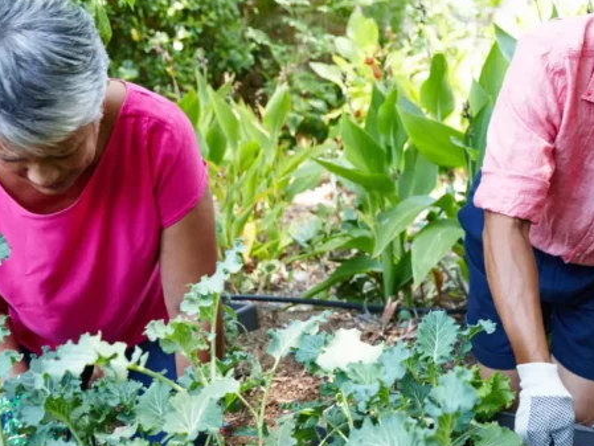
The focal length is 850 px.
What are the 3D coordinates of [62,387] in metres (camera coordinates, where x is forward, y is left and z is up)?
(1.22, 0.33, -0.23)

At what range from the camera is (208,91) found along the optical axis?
3233 mm

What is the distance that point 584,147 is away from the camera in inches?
69.0

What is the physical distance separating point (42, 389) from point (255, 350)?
1.40m

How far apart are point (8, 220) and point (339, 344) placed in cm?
86

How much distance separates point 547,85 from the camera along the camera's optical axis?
1.64 m

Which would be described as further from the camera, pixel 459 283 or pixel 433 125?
pixel 459 283

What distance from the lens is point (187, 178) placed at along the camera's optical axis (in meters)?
1.76

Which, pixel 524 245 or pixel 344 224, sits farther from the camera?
pixel 344 224

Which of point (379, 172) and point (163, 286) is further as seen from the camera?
point (379, 172)

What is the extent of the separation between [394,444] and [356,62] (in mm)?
2654

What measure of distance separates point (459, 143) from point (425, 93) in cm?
28

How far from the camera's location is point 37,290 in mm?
1815

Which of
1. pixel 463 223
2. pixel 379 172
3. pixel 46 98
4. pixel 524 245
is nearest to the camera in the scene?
pixel 46 98

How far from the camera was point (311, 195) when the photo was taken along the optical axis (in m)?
4.81

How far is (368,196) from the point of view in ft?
8.44

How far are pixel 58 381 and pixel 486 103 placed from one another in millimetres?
1445

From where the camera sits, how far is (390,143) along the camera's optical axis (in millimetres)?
2537

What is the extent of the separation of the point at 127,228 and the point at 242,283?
1.25 metres

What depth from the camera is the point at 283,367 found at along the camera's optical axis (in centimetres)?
239

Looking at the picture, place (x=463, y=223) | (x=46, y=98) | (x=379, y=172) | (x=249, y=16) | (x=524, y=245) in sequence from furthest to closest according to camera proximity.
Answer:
(x=249, y=16) → (x=379, y=172) → (x=463, y=223) → (x=524, y=245) → (x=46, y=98)

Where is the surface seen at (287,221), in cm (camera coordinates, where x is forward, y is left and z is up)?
(405, 4, 1)

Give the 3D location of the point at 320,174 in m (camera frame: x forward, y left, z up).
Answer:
(2.94, -0.08, 0.17)
